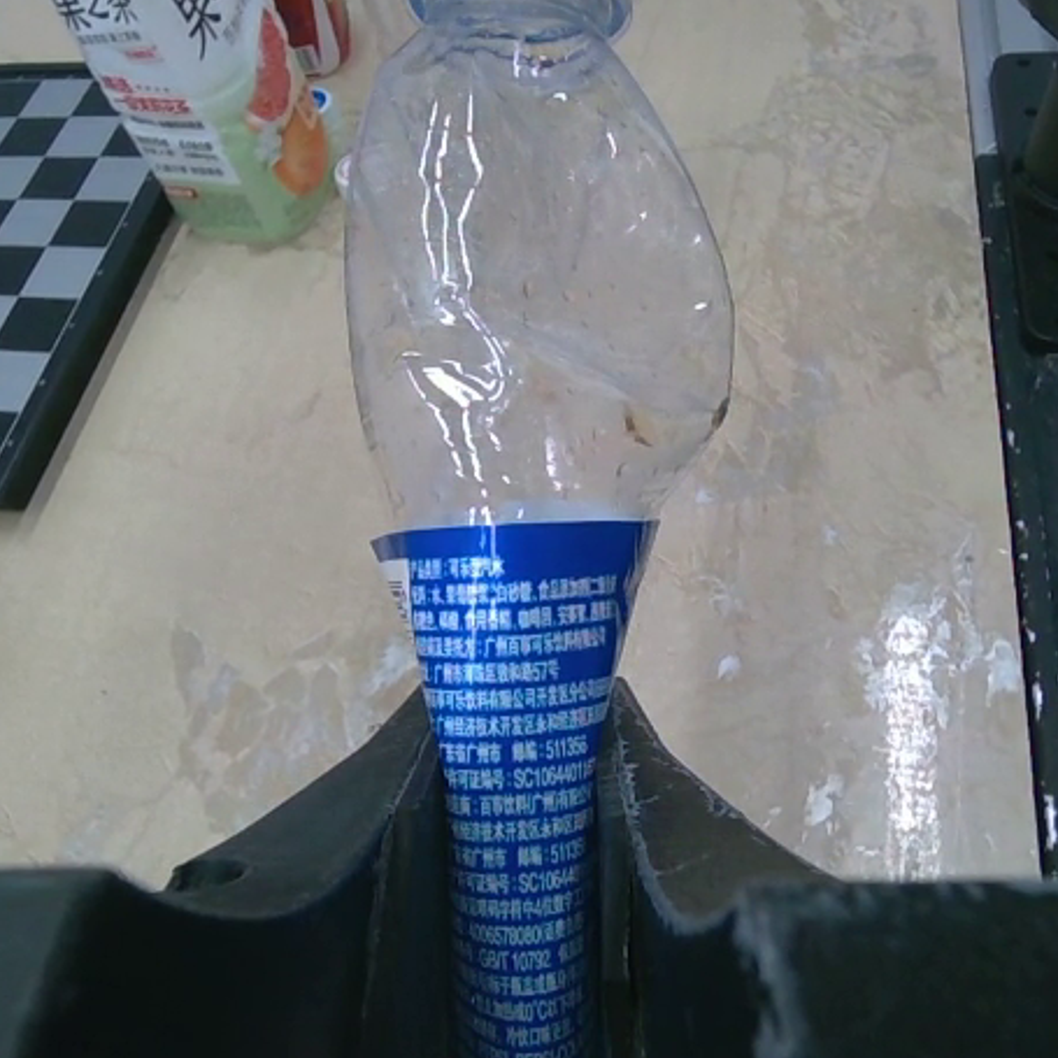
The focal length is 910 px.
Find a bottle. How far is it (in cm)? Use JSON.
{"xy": [196, 63], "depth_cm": 39.6}
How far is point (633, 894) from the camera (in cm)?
6.7
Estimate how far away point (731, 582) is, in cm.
36.2
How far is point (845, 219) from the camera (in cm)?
45.1
